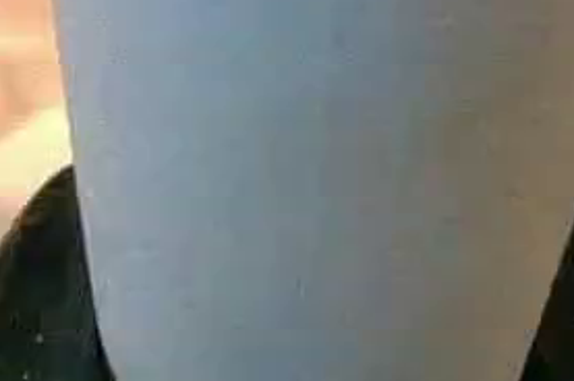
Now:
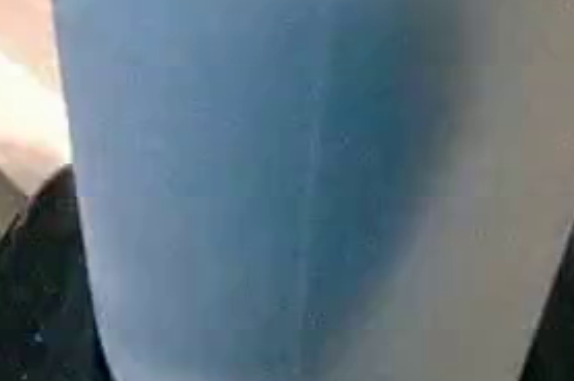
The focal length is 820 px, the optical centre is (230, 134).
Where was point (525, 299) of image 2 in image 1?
on the gripper
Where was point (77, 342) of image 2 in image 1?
on the gripper
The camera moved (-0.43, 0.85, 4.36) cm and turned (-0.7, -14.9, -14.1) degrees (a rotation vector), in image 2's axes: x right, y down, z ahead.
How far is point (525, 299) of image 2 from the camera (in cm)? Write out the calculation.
Match in image 1: it moves with the camera, so can't triangulate
Depth ≈ 6.4 cm
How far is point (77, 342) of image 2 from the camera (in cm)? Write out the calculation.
Match in image 1: it moves with the camera, so can't triangulate
Depth ≈ 7.0 cm
